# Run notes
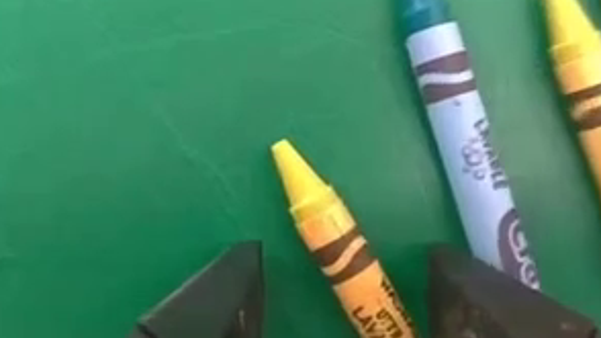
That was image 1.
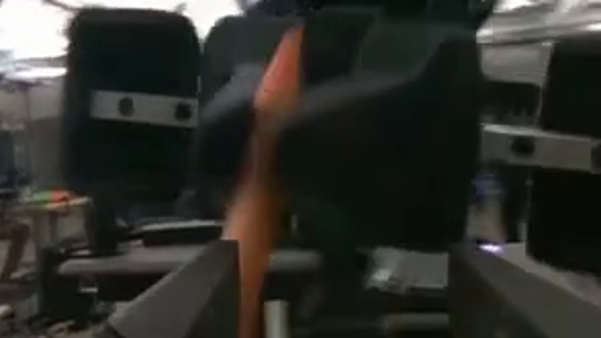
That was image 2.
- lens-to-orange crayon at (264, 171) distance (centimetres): 12
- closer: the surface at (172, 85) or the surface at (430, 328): surface at (172, 85)
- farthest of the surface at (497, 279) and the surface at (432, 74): surface at (432, 74)
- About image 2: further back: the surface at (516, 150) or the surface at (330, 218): surface at (516, 150)
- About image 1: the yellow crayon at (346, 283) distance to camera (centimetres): 10
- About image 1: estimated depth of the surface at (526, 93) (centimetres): 11
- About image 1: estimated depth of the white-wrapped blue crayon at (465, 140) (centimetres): 10
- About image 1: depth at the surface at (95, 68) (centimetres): 11
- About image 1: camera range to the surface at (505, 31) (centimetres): 11
